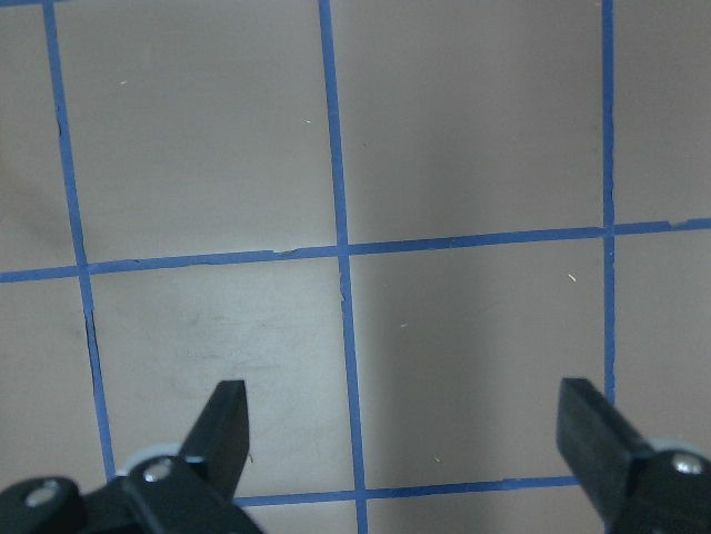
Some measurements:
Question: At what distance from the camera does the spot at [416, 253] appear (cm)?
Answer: Its depth is about 47.0cm.

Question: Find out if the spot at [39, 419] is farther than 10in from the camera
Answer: yes

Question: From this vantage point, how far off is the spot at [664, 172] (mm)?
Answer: Close to 458mm.

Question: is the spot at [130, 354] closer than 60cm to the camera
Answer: yes

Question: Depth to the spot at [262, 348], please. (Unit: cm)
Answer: About 48.3cm from the camera.

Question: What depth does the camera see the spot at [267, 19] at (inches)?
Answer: Maybe 17.5in.

